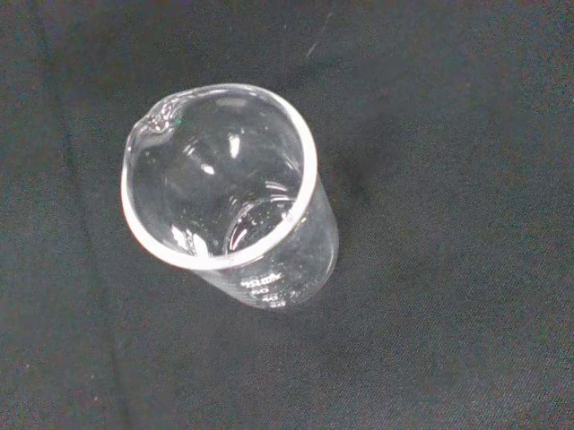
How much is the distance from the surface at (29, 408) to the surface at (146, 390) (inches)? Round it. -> about 2 in
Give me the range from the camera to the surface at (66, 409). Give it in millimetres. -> about 218 mm
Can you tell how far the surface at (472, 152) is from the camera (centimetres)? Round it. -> about 22 cm
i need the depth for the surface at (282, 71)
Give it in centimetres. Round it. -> about 25 cm
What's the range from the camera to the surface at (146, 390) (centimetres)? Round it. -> about 21 cm
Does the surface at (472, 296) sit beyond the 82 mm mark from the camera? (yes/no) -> yes
